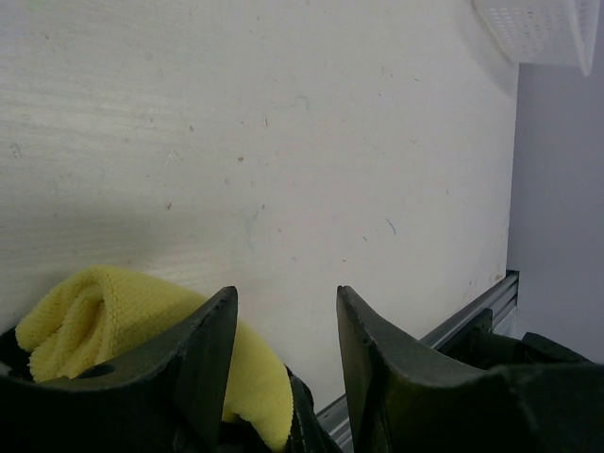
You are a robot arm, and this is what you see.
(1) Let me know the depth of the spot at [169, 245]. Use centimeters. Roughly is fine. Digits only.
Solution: 18
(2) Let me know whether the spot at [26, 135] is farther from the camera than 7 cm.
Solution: Yes
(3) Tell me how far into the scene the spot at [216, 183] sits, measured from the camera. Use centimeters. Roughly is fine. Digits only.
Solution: 19
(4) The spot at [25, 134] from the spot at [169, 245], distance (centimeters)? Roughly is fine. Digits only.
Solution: 7
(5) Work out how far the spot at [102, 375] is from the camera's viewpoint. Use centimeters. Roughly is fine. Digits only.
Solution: 7
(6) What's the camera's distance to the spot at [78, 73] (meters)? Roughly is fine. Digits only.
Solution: 0.14
